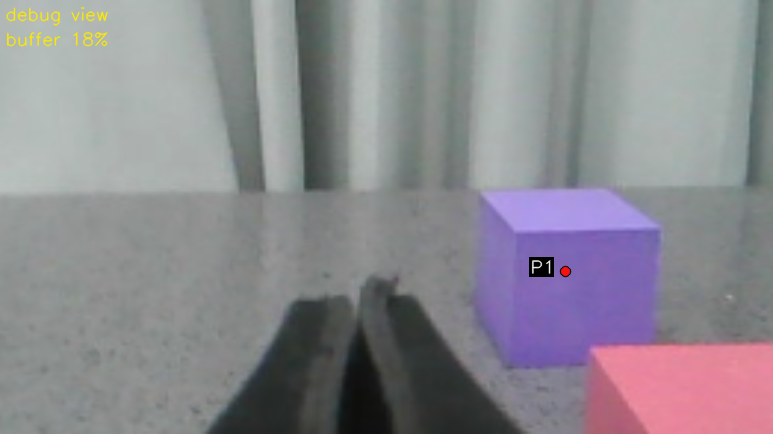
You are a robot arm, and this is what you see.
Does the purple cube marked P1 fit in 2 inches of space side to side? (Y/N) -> N
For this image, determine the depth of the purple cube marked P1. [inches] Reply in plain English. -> The camera sees the purple cube marked P1 at a depth of 15.8 inches.
